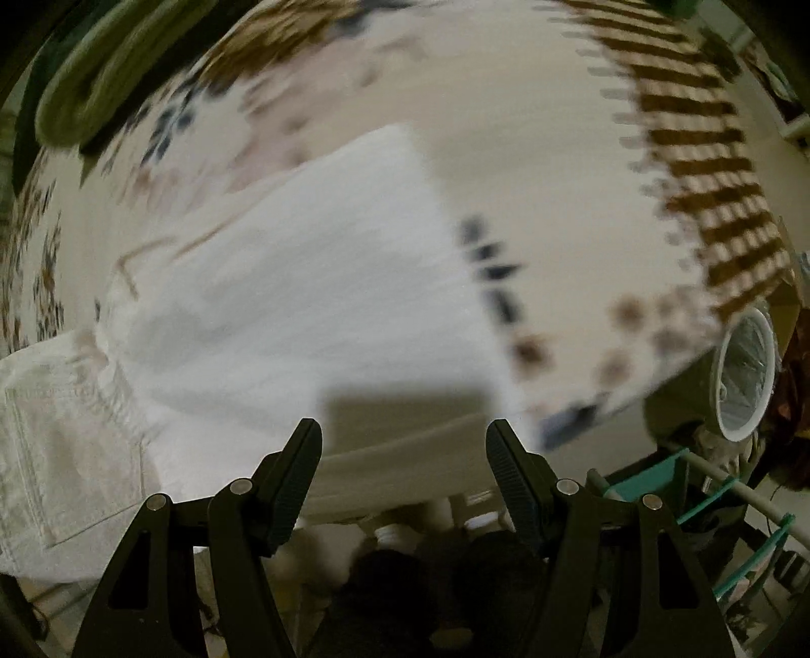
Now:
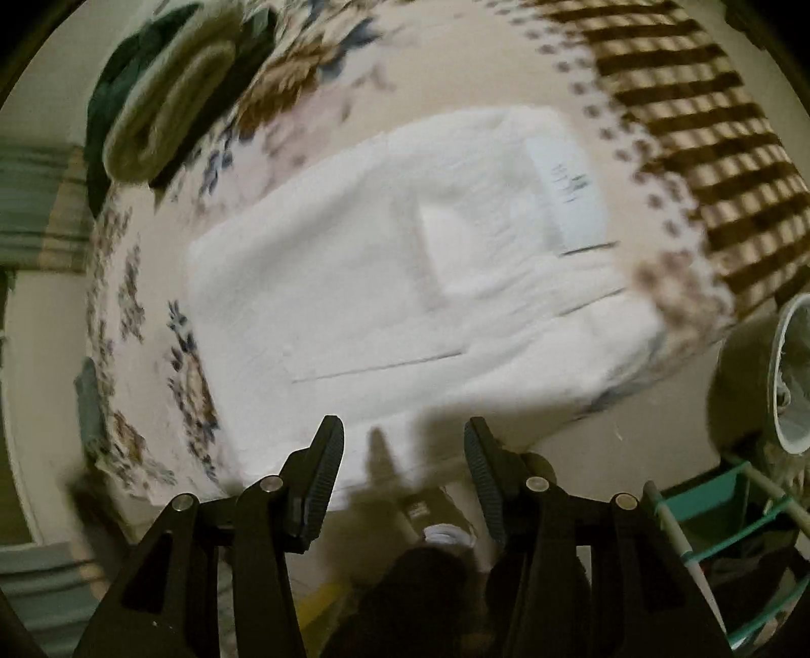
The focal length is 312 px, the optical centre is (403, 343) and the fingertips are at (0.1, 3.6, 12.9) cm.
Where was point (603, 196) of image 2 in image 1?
[629, 227]
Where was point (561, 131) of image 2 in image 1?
[599, 156]
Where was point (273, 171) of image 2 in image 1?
[255, 134]
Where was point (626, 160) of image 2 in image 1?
[650, 195]
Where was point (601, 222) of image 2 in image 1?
[625, 253]
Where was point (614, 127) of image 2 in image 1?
[644, 161]
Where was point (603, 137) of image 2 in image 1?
[633, 169]
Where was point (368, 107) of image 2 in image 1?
[400, 76]
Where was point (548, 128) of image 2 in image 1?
[587, 150]
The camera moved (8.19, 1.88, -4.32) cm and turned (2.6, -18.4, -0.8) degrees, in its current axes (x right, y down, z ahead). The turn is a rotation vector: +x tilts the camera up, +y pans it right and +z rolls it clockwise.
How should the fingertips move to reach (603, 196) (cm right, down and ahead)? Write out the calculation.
In image 1: (629, 227)
Lens distortion: too large to triangulate
Estimated depth ≈ 14.8 cm
Right of the camera ≈ 12.5 cm
Down from the camera ≈ -9.2 cm
Offset = (right, down, depth) - fingertips = (12.5, -9.2, 14.8) - (0.1, 3.6, 12.9) = (12.4, -12.8, 1.9) cm
Would closing now pinch that exact spot? no
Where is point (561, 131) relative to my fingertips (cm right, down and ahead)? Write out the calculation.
In image 1: (599, 156)
Lens distortion: too large to triangulate
Estimated depth ≈ 15.1 cm
Right of the camera ≈ 10.5 cm
Down from the camera ≈ -14.2 cm
Offset = (right, down, depth) - fingertips = (10.5, -14.2, 15.1) - (0.1, 3.6, 12.9) = (10.4, -17.8, 2.2) cm
Would closing now pinch that exact spot? no
